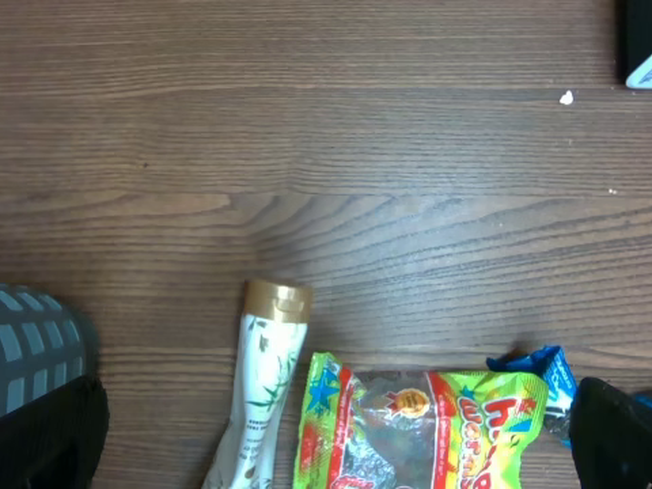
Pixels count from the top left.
Need to know how much deeper point (478, 37) is than point (72, 349).
Answer: Roughly 2.9in
Now find how far point (419, 67) is from point (72, 349).
Answer: Roughly 13.1in
please estimate depth for point (492, 284)
Answer: Roughly 13.8in
Tell me how far into the scene point (419, 67) sits, measured from the camera.
Answer: Roughly 14.3in
What's the depth of point (372, 49) in this frame?
Answer: Roughly 14.4in
Quick sanity check: point (610, 382) more than 9in out from the camera? Answer yes or no.
Answer: Yes
How far into the scene is point (120, 87), counting from the camera?
Answer: Roughly 14.3in
